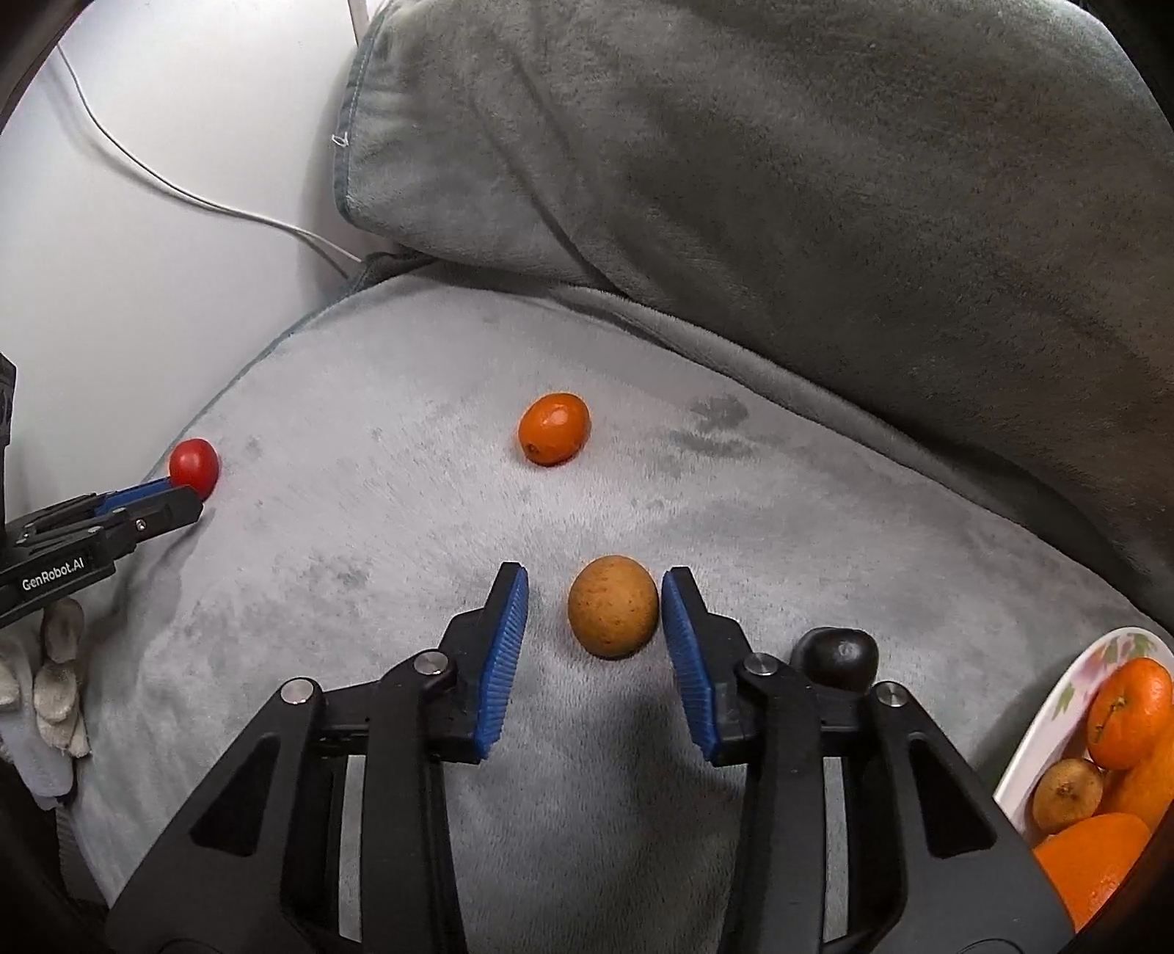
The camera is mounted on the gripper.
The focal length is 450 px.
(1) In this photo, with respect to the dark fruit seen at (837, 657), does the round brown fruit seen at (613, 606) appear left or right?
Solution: Left
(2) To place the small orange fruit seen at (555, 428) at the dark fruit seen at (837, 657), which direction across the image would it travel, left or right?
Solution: Right
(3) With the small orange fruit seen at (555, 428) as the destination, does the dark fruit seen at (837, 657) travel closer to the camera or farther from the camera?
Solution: Farther
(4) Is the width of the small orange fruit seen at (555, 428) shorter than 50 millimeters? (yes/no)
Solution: Yes
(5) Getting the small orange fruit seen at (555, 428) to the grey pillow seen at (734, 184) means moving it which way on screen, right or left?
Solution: Right
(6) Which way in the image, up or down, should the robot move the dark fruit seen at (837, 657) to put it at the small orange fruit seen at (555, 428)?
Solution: Up
